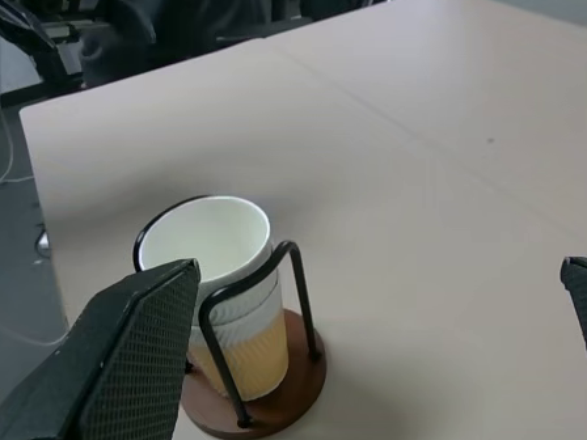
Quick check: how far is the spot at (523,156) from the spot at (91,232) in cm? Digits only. 42.9
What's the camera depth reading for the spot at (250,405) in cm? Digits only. 32.3
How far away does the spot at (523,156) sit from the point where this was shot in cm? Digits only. 50.4
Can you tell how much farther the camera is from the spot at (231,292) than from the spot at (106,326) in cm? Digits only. 18.0
